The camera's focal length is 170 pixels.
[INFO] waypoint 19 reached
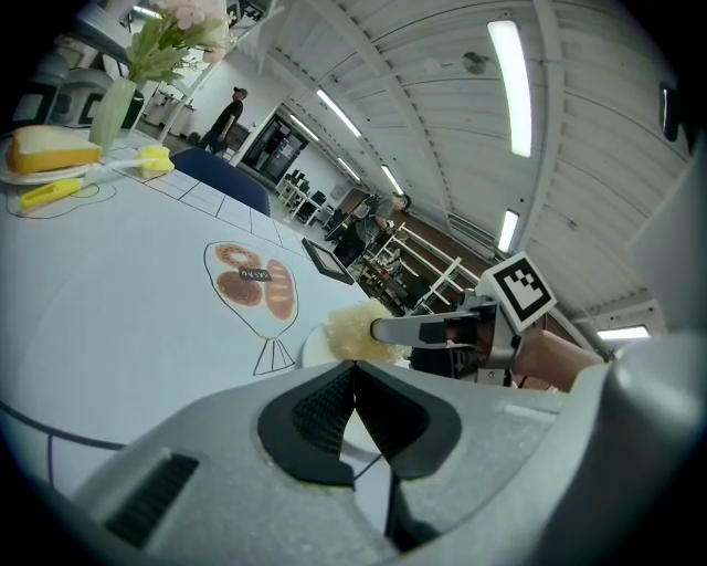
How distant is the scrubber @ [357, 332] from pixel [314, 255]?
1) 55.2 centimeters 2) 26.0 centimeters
2
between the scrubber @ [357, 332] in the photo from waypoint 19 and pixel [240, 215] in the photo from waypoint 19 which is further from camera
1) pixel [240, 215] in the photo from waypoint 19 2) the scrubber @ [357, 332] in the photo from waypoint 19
1
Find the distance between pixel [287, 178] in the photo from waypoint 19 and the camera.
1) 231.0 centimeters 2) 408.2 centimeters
2
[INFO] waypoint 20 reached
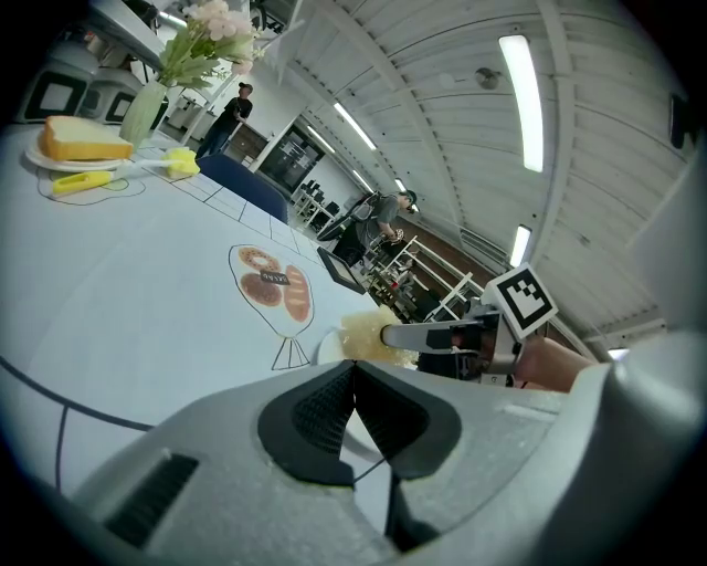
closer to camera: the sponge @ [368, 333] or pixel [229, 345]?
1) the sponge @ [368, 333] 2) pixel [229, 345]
2
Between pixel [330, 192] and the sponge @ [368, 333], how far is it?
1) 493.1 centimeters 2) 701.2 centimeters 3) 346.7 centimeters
1
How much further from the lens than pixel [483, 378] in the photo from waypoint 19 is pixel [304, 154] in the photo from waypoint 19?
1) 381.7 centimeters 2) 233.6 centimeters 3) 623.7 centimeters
1
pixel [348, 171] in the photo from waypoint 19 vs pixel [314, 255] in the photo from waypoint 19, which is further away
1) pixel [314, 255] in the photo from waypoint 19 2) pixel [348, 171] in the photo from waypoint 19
2
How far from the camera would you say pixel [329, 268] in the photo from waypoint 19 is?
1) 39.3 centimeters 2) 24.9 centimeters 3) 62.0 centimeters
1
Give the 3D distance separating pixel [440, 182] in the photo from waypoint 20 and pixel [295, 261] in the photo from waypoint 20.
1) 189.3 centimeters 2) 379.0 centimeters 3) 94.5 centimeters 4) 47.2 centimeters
2
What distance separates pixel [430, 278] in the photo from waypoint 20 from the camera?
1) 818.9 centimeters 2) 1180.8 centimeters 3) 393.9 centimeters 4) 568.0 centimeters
3
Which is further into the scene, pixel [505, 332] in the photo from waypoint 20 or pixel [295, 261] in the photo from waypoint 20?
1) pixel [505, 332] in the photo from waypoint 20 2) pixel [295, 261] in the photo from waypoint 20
2
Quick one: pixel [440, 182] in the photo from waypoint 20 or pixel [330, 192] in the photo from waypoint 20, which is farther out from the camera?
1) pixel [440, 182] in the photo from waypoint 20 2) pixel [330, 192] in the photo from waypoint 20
2
